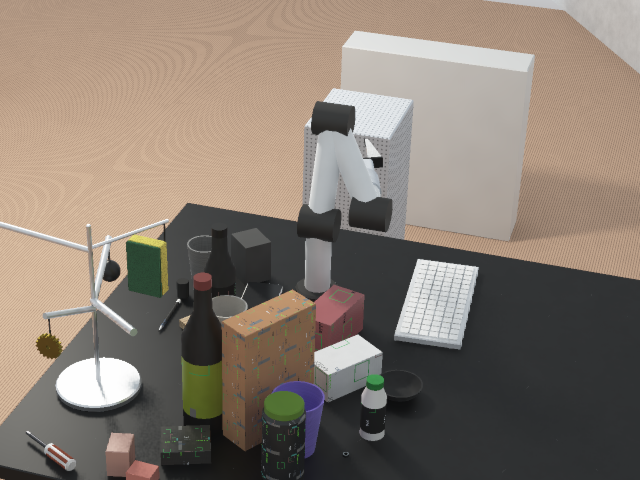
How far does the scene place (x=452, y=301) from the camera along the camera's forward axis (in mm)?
2706

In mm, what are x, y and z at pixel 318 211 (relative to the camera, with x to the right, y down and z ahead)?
(-3, -55, 2609)

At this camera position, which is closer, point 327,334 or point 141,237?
point 141,237

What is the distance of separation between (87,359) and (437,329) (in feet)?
2.204

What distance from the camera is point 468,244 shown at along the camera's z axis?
4.572m

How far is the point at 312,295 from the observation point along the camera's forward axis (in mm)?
2677

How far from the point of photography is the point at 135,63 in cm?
588.2

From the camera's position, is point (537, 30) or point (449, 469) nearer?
point (449, 469)

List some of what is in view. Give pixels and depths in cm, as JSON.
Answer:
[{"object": "gear", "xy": [49, 346], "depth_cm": 229.7}, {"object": "block", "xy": [142, 471], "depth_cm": 220.6}]

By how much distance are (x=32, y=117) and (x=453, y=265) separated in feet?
9.709

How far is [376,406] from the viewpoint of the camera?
229.9cm

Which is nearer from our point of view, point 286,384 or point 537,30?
point 286,384

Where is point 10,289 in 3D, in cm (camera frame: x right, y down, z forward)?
(-97.5, 15.6, 424.2)

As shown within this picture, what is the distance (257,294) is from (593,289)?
698 mm

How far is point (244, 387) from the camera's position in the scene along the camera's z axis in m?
2.234

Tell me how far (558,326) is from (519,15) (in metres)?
4.108

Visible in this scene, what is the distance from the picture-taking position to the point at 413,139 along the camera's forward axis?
177.74 inches

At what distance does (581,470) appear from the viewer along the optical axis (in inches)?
89.79
